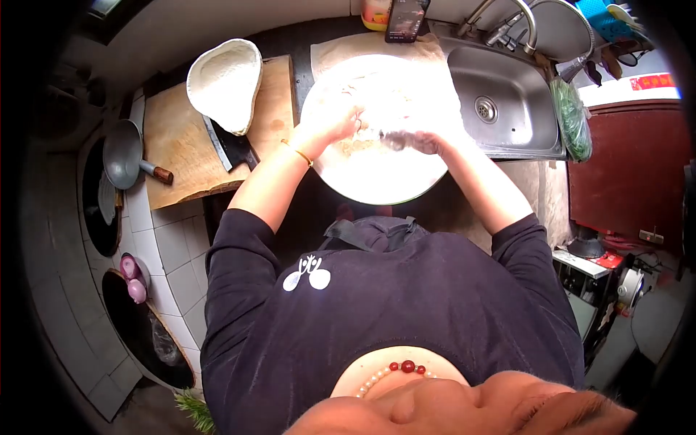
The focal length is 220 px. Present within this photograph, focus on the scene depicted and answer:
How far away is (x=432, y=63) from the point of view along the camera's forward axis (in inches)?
16.52

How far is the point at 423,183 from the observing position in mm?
407

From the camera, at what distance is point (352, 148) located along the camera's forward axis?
466 mm

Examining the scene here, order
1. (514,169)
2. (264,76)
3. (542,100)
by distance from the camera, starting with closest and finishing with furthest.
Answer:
(264,76) → (542,100) → (514,169)

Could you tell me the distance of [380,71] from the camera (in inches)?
15.22

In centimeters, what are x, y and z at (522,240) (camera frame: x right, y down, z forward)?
(23.2, 3.4, 25.7)

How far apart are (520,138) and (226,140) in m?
0.949

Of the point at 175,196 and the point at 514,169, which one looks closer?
the point at 175,196

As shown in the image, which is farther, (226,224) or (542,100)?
(542,100)

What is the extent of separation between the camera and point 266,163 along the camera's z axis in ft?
0.910

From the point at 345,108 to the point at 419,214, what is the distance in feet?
3.593

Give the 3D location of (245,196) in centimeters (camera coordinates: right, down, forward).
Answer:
(-14.7, -2.6, 25.9)

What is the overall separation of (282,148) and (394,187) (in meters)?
0.209

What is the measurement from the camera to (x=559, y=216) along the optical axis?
145.3cm

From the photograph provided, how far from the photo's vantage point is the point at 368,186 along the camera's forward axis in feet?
1.300

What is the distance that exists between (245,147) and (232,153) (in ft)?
0.115

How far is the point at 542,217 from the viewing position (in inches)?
58.04

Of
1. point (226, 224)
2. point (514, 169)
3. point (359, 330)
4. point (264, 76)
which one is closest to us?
point (359, 330)

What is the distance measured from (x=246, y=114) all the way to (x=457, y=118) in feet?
1.520

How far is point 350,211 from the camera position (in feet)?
4.135

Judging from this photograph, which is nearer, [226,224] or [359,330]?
[359,330]

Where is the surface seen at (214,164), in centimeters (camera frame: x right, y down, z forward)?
(-32.6, -11.8, 41.5)

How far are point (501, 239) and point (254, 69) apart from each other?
548 mm
